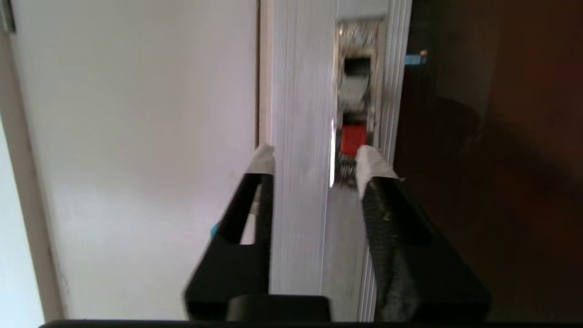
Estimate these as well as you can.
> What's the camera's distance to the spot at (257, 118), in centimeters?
About 42 centimeters.
